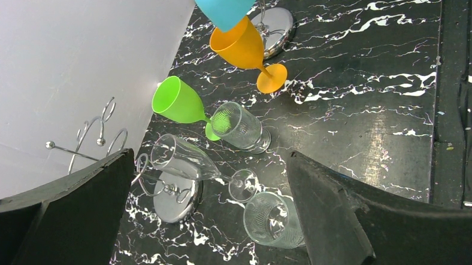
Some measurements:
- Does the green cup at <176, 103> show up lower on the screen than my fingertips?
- No.
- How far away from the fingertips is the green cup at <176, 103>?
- Approximately 35.1 cm.
